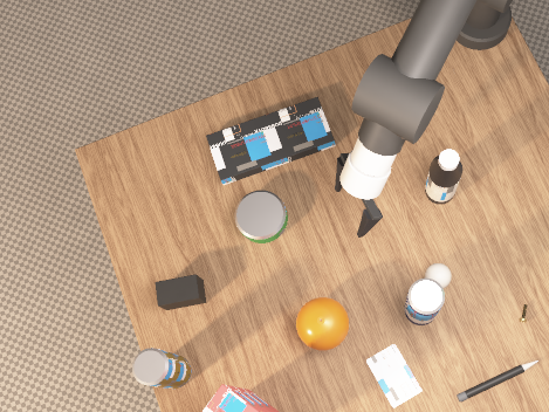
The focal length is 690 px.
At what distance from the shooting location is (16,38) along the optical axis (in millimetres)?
2089

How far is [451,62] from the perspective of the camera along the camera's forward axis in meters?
1.220

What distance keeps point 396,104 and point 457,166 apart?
24.0 centimetres

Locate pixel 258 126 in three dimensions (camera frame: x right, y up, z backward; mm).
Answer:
(-27, 135, -1205)

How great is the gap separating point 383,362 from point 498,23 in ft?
2.018

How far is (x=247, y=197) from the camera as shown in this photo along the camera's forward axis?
1.161 m

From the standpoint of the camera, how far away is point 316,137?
1184 mm

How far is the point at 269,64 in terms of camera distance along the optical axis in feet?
6.424

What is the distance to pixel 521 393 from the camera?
1041 millimetres

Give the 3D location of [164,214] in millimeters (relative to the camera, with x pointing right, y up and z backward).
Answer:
(-186, -15, -1209)

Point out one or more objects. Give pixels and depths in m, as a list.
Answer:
- ball (439, 274): 1.071 m
- can (261, 217): 1.147 m

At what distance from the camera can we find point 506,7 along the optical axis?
1.101 meters

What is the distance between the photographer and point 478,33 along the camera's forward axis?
1.191m

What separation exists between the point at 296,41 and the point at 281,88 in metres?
0.763

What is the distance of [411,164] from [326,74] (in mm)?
227
